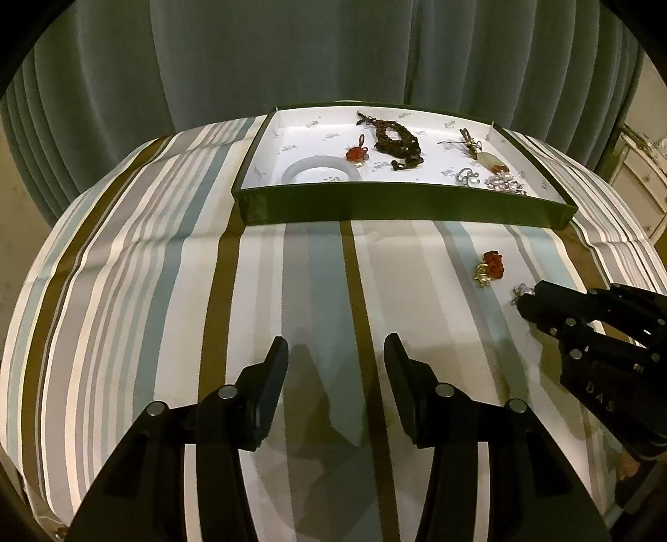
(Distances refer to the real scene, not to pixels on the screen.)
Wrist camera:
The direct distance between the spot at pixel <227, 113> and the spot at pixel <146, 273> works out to 613mm.
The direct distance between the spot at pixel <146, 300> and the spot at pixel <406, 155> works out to 272mm.
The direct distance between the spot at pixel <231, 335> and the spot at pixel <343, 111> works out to 308mm.
